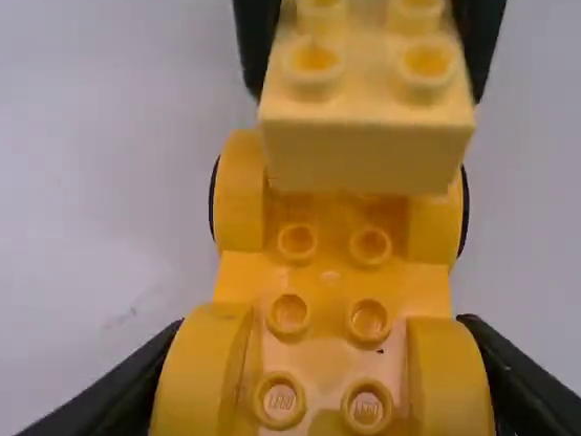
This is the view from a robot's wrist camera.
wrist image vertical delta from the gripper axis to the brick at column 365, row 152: 5 centimeters up
